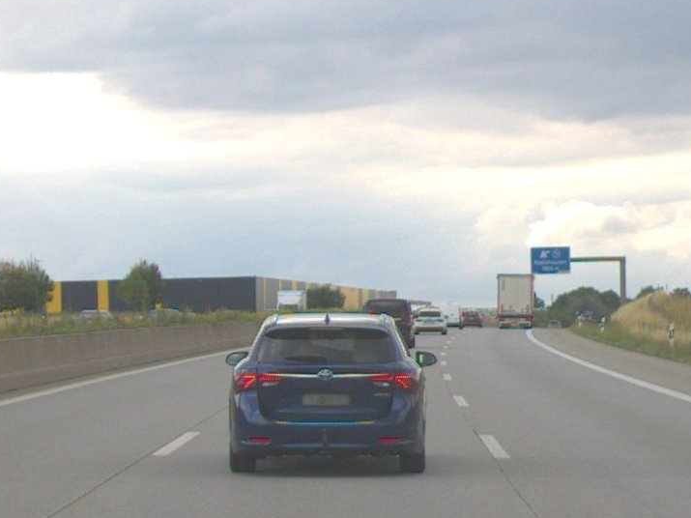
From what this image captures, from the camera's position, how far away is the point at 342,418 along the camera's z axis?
90.5ft

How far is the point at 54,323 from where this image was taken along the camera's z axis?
71.2m

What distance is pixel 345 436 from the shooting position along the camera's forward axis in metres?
27.5

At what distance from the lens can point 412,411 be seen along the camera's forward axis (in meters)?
27.6

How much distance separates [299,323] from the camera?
28.3 metres
